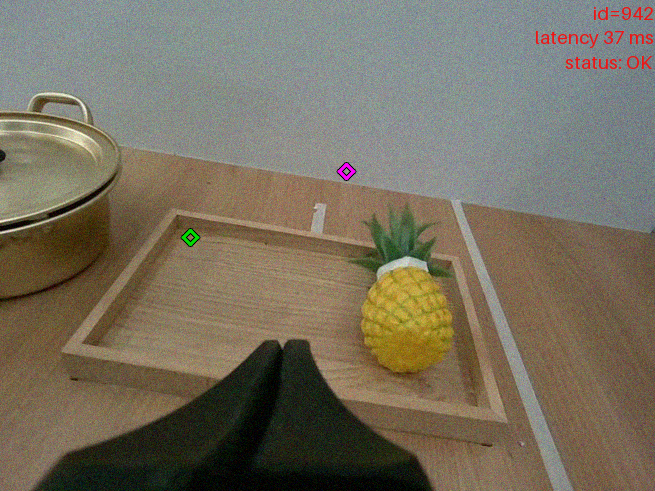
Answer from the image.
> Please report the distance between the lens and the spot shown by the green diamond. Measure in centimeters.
I'd say 34.6 centimeters.
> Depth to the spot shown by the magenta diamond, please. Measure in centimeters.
It's about 48.4 centimeters away.
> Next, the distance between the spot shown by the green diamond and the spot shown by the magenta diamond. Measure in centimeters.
Estimated: 21.5 centimeters.
